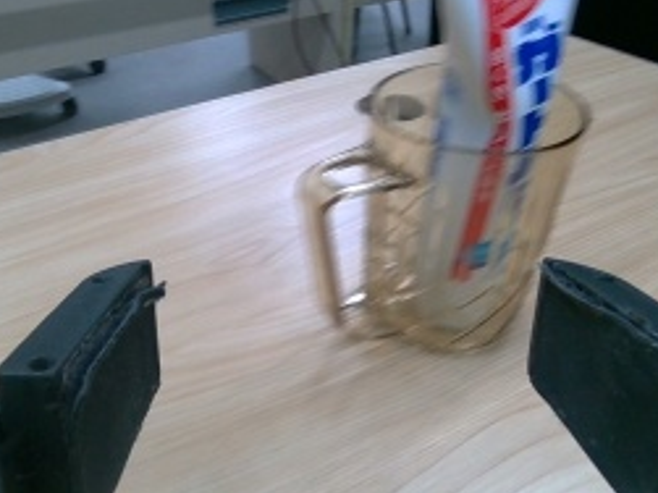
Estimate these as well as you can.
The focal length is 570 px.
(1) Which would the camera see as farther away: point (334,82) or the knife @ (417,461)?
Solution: Not in view.
(2) Is an amber mug in the frame? Answer yes or no.
Solution: Yes.
